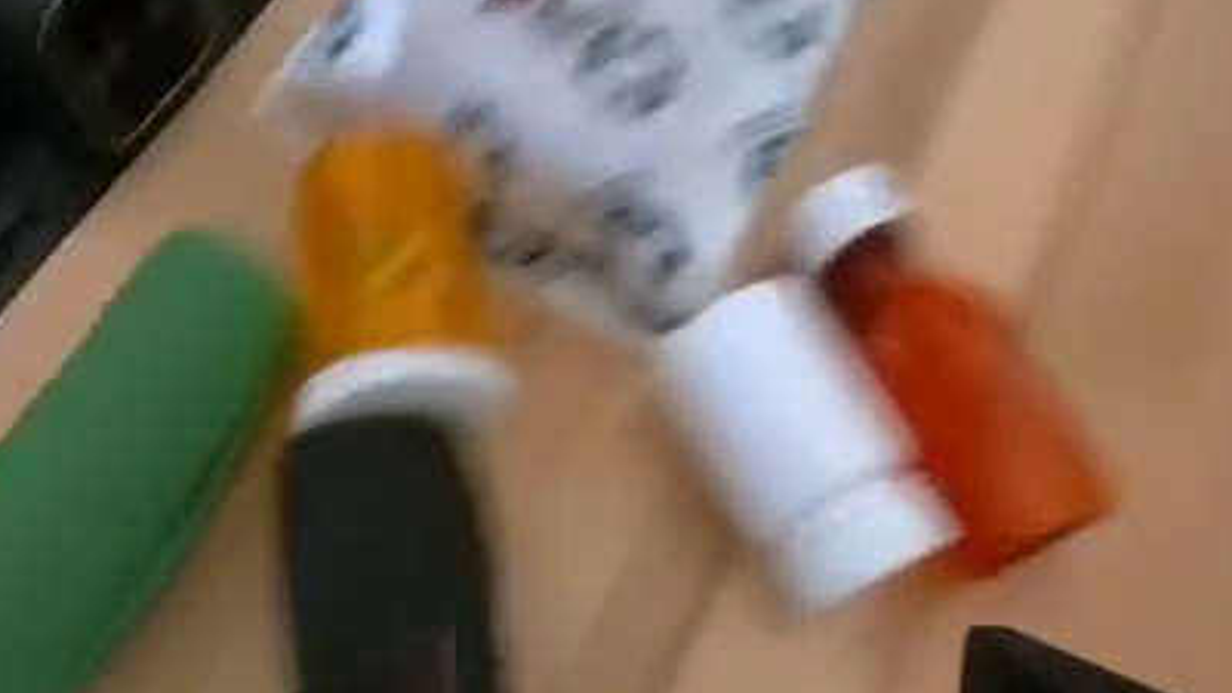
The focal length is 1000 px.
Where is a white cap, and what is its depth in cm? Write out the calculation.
Location: (860, 201)
Opposite edges: (794, 242), (894, 182)
Span in the image = √((894 - 794)² + (242 - 182)²) = 117 px
Actual span ≈ 2.8 cm
Distance = focal length · actual span / span in the image = 1000 · 2.8 / 117 = 23.9 cm
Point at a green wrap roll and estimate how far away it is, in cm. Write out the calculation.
Location: (20, 595)
Opposite edges: (19, 420), (186, 552)
Span in the image = √((186 - 19)² + (552 - 420)²) = 213 px
Actual span ≈ 4.3 cm
Distance = focal length · actual span / span in the image = 1000 · 4.3 / 213 = 20.2 cm
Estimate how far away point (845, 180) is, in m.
0.246
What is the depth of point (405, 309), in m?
0.211
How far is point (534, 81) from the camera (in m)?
0.226
